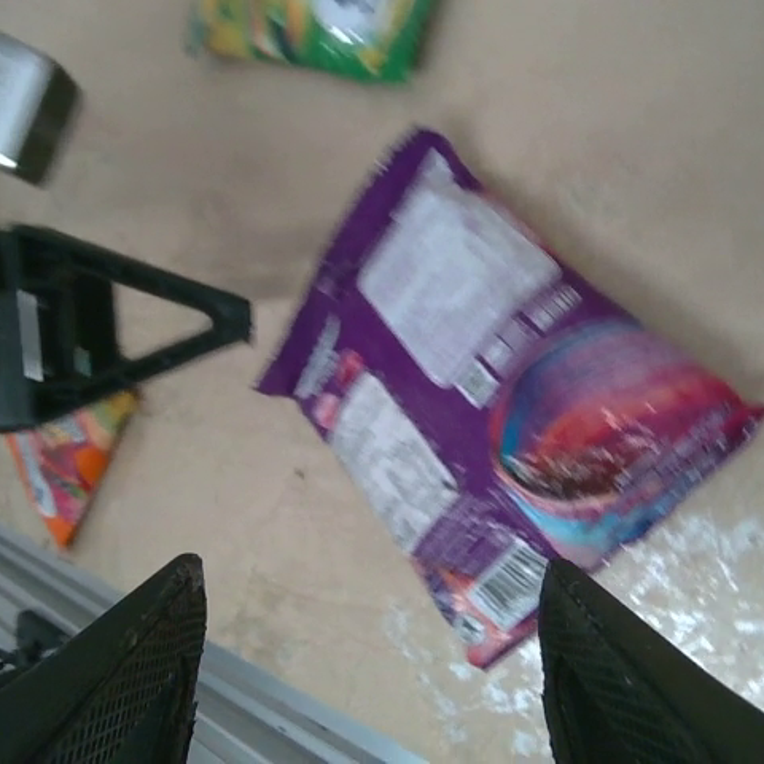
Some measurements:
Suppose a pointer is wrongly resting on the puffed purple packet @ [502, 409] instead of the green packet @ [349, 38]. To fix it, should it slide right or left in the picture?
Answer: left
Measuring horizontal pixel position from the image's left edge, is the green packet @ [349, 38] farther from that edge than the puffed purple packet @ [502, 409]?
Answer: no
